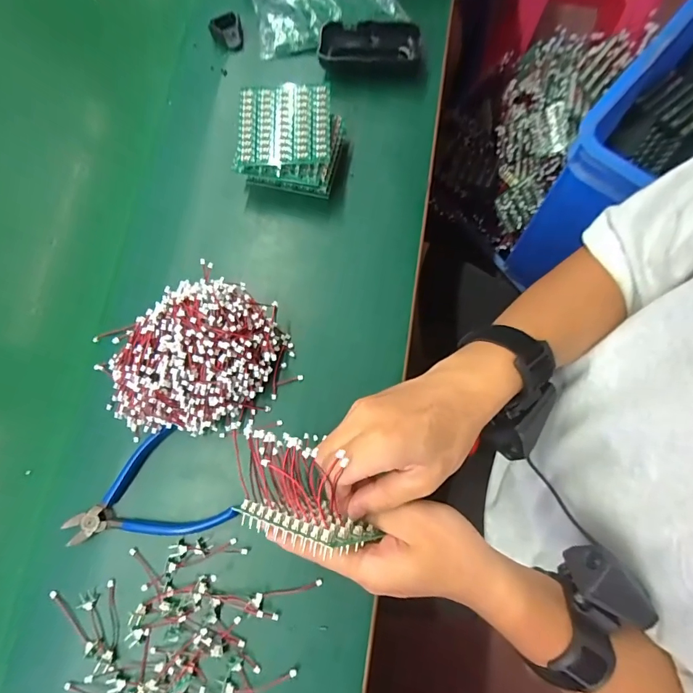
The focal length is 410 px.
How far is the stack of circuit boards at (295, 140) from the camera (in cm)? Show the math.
Edges: (290, 82), (290, 192)
True size ≈ 10.9 cm
Size in pixels = 192 - 82 = 110 px
Distance = focal length × true size / size in pixels = 410 × 10.9 / 110 = 40.6 cm
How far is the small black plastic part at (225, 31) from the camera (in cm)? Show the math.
Edges: (230, 11), (230, 51)
True size ≈ 4.6 cm
Size in pixels = 51 - 11 = 40 px
Distance = focal length × true size / size in pixels = 410 × 4.6 / 40 = 47.1 cm
